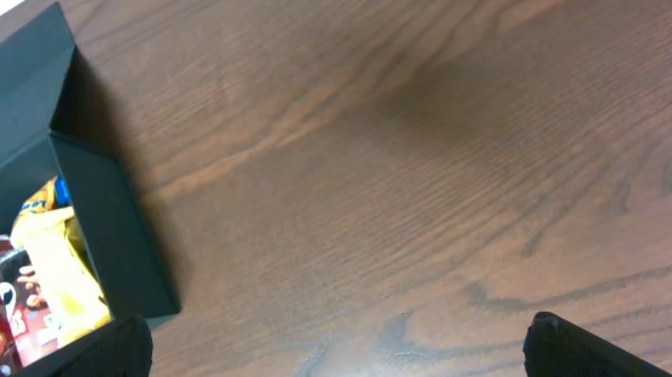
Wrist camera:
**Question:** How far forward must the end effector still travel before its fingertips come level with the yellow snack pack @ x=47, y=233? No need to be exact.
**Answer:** The fingertips would come level with the yellow snack pack @ x=47, y=233 after a forward move of 21 cm.

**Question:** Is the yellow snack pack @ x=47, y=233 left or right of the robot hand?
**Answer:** Horizontally, the yellow snack pack @ x=47, y=233 is offset from the gripper to the left.

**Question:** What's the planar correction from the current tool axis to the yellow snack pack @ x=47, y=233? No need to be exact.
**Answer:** The alignment correction needed for the yellow snack pack @ x=47, y=233 in the gripper's frame is 24 cm left and 9 cm down.

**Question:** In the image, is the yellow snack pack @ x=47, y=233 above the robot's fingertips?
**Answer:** Yes.

